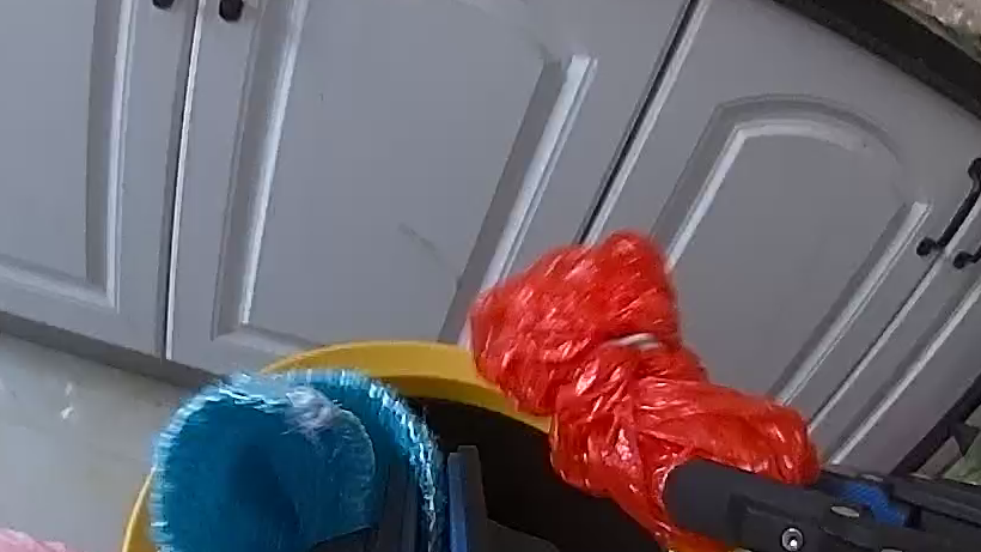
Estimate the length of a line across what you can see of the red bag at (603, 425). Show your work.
Real size ~ 5.2 cm
Opposite edges: (555, 467), (689, 351)
Size in the image = sqrt((689 - 555)**2 + (467 - 351)**2) = 177 px
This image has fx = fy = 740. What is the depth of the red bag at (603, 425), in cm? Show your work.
Distance = focal length * real size / size in the image = 740 * 5.2 / 177 = 21.7 cm
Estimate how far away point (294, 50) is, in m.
0.59
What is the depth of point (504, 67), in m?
0.59
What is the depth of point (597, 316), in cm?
21.2
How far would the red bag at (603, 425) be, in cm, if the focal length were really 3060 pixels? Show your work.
Distance = focal length * real size / size in the image = 3060 * 5.2 / 177 = 89.9 cm
